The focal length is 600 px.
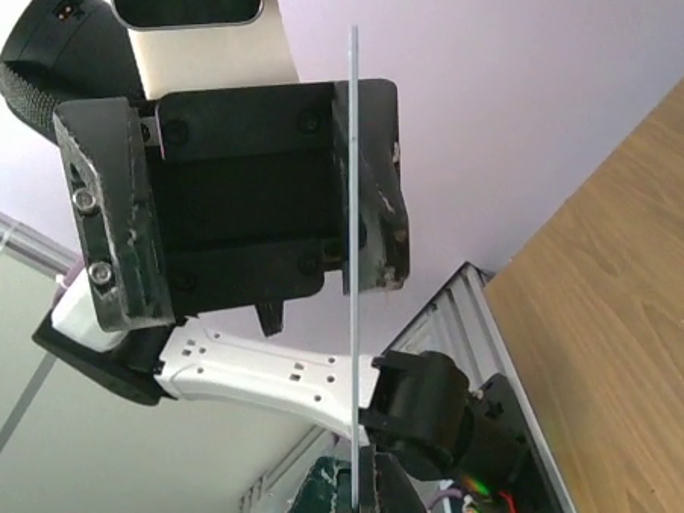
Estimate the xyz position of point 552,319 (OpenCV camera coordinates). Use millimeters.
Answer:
(206, 62, 573)

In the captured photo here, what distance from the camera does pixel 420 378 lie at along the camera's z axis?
0.456 metres

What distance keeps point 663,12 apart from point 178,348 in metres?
0.591

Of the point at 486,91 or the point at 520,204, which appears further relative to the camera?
the point at 520,204

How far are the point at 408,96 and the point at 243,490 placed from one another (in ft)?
2.169

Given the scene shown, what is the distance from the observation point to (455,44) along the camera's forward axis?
636mm

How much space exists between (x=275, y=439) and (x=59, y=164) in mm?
487

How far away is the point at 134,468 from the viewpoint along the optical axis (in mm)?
909

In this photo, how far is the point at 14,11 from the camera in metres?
0.601

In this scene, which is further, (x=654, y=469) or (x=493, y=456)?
(x=493, y=456)

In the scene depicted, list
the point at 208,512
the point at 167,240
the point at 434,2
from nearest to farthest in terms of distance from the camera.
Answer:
1. the point at 167,240
2. the point at 434,2
3. the point at 208,512

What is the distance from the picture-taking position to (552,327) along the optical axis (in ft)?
1.860

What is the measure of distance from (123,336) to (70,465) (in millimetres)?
539

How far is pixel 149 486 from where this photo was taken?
927mm

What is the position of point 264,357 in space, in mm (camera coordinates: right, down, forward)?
(-63, 82, 482)

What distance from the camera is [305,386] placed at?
18.15 inches

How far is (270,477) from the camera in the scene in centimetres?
93.7

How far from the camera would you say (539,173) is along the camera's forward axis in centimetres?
70.4

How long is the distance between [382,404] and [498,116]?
0.378 m

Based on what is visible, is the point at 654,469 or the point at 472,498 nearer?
the point at 654,469

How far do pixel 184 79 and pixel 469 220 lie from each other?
1.949 feet

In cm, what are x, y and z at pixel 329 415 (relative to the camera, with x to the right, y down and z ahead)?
(-0.9, 12.1, 45.0)

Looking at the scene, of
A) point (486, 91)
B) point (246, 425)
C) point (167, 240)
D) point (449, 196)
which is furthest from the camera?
point (246, 425)
